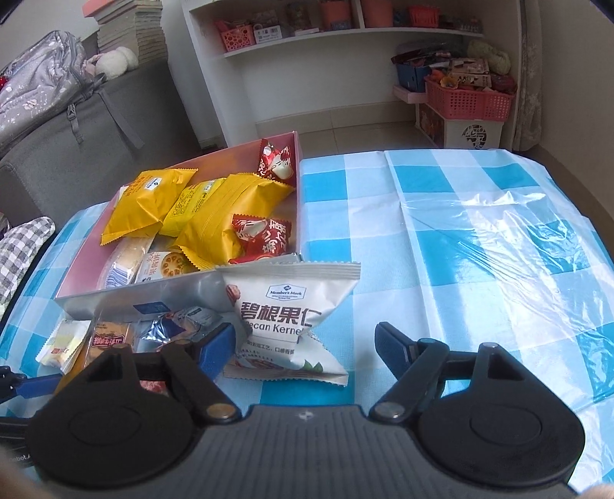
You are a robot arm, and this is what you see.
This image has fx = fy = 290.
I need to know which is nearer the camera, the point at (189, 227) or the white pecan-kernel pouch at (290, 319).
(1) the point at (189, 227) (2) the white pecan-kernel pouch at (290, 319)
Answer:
(2) the white pecan-kernel pouch at (290, 319)
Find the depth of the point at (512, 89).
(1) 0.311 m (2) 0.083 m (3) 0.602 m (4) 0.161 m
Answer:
(3) 0.602 m
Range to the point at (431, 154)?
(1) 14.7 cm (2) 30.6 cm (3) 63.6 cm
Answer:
(2) 30.6 cm
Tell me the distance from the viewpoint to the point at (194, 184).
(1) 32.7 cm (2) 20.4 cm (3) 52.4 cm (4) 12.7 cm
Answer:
(1) 32.7 cm
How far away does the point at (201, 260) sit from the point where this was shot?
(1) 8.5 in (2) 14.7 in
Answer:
(1) 8.5 in
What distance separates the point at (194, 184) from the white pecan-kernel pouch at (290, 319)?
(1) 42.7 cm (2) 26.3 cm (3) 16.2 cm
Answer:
(2) 26.3 cm
